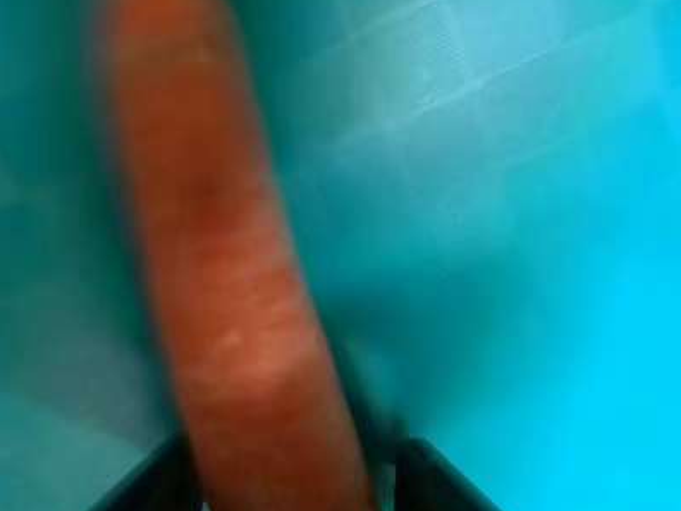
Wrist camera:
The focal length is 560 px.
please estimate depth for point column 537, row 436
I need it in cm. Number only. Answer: 10.5
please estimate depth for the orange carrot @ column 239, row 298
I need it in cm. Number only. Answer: 7.5
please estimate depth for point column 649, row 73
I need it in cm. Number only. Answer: 8.3
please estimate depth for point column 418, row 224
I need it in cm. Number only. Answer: 8.6
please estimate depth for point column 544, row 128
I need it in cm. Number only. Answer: 8.3
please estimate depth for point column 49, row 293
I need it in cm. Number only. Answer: 8.2
